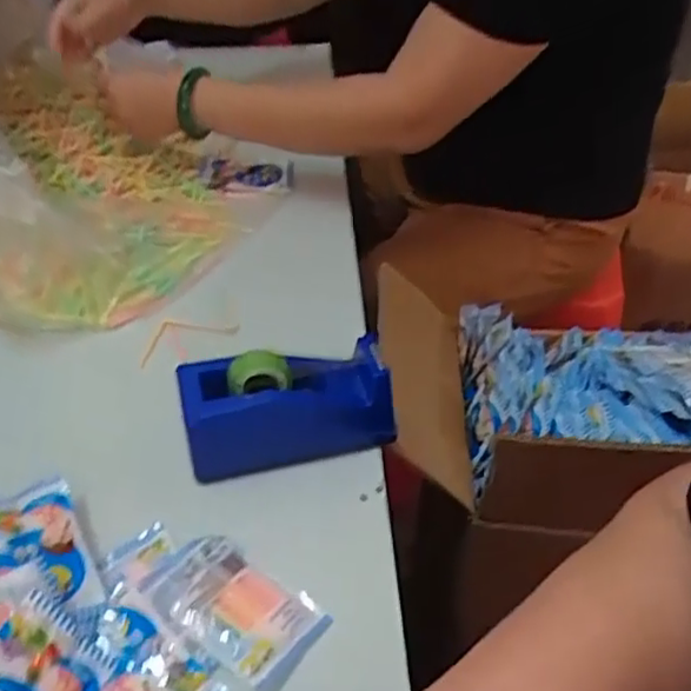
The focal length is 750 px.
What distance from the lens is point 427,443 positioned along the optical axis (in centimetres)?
71.2

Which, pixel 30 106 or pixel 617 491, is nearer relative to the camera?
pixel 617 491

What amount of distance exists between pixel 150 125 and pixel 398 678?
0.63m

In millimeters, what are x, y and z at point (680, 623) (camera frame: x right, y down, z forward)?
(153, 127, 339)

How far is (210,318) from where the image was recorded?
0.66 meters

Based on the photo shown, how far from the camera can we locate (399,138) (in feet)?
2.30

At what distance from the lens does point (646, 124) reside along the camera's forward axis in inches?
40.78

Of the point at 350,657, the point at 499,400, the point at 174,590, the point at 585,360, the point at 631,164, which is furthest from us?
the point at 631,164

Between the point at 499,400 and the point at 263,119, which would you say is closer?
the point at 499,400

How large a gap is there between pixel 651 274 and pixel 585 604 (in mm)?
1160

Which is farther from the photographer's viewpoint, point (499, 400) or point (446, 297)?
point (446, 297)

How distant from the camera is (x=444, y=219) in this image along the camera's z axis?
3.123 feet

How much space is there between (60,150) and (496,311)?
493 mm

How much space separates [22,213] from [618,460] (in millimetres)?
489

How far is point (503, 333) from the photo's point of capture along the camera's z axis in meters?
0.75

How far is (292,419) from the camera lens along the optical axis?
0.51 meters

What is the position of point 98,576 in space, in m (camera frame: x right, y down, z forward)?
(-0.151, 0.141, 0.453)

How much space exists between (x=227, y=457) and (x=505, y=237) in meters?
0.47

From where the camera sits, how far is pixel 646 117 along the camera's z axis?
102.5 centimetres

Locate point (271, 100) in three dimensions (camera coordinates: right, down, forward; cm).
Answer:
(-7.2, -23.6, 72.3)

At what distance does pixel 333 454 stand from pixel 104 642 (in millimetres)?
198

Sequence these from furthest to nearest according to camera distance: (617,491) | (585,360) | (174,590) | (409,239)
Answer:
1. (409,239)
2. (585,360)
3. (617,491)
4. (174,590)

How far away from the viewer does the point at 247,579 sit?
1.505ft
